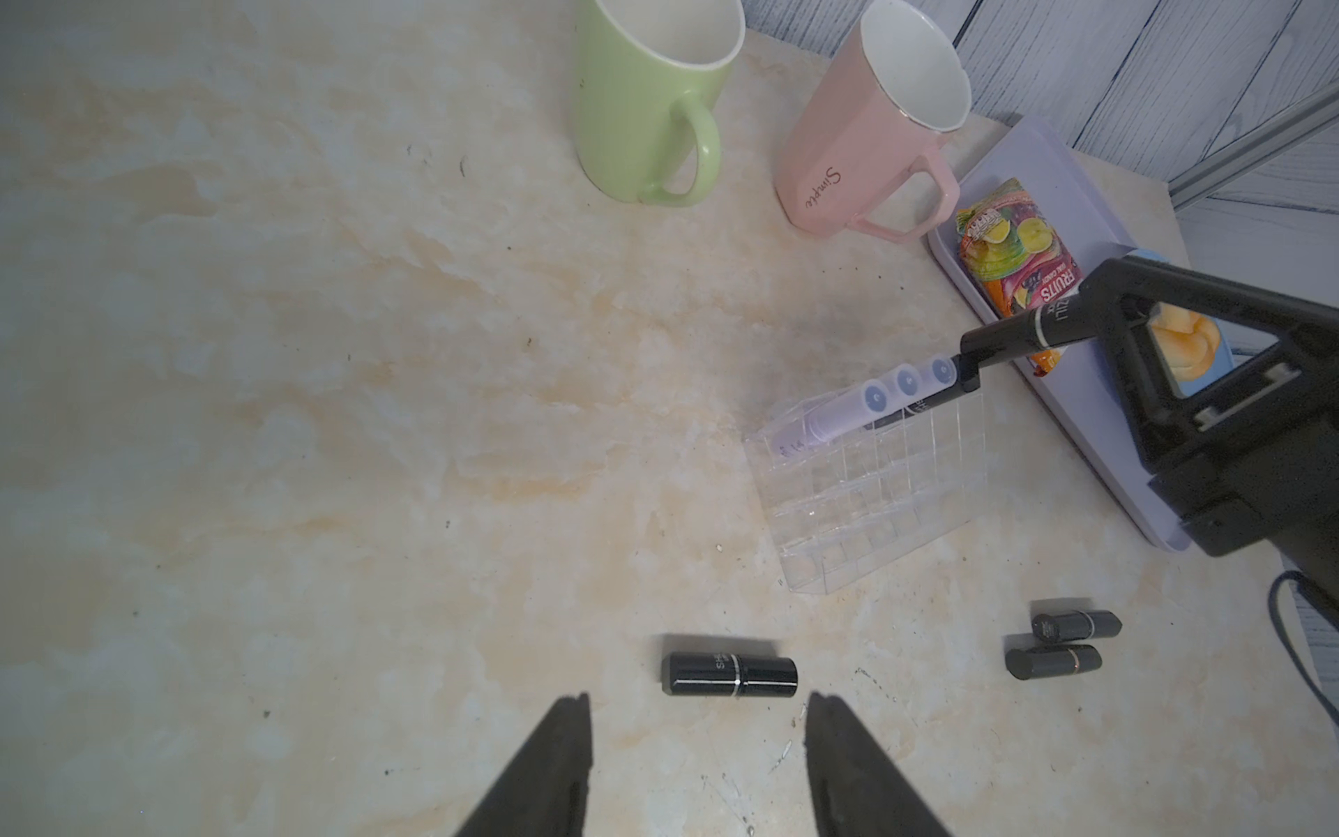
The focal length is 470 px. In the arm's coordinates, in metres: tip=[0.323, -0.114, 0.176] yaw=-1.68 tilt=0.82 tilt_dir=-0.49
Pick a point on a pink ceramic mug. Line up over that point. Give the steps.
Pink ceramic mug: pixel (886, 109)
Where the gripper would land: (570, 636)
Error right in the picture ≈ 0.136 m
Error up in the picture ≈ 0.255 m
Picture right, in the arm's axes = (cos(yaw), sin(yaw)) = (cos(-1.68), sin(-1.68)) = (-0.109, -0.994)
Picture up, in the arm's axes = (-sin(yaw), cos(yaw)) = (0.994, -0.109)
Move = error right · picture right + error up · picture up = 0.136 · (-0.109, -0.994) + 0.255 · (0.994, -0.109) = (0.239, -0.163) m
Goal = tip + move = (0.323, -0.114) + (0.239, -0.163) = (0.562, -0.277) m
Distance to move = √(0.239² + (-0.163)²) = 0.289 m
Already lined up (within 0.02 m)? 0.289 ≥ 0.02, so no
